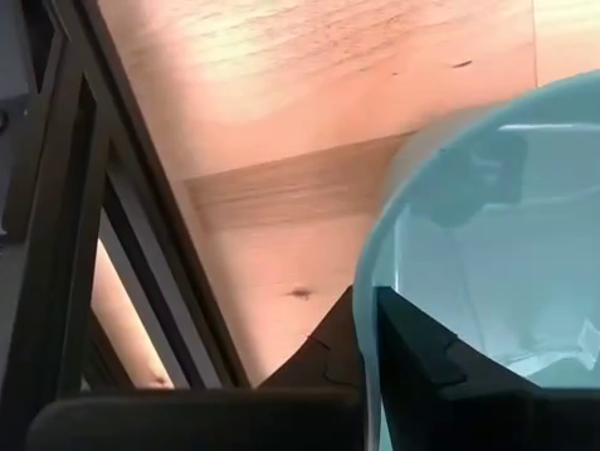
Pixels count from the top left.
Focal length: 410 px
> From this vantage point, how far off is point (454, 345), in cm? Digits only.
6.7
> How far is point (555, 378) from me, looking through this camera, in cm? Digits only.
15.0
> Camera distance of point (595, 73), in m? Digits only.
0.110
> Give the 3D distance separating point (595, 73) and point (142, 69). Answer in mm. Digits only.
140
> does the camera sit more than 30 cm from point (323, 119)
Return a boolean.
False
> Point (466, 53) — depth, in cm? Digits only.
11.8
